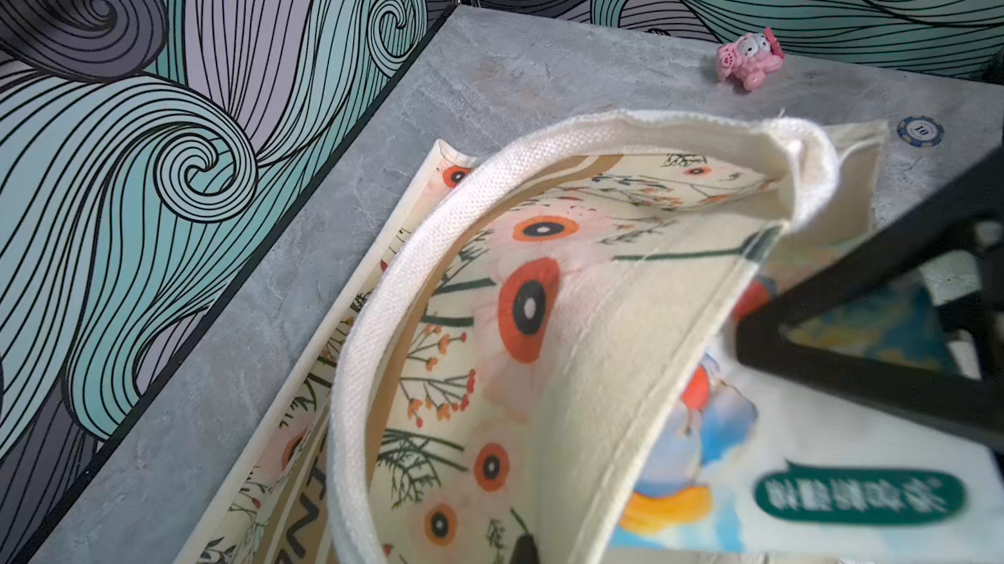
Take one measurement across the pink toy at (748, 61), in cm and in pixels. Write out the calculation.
Actual size ≈ 6.0 cm
Edges: (738, 39), (760, 85)
Size in the image = √((760 − 738)² + (85 − 39)²) = 51 px
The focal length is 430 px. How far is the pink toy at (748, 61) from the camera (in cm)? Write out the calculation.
Depth = focal length × actual size ÷ size in the image = 430 × 6.0 ÷ 51 = 50.6 cm
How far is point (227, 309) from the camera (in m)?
0.488
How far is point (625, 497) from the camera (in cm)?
8.5
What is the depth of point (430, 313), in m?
0.177
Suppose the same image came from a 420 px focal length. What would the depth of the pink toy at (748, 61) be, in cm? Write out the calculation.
Depth = focal length × actual size ÷ size in the image = 420 × 6.0 ÷ 51 = 49.4 cm
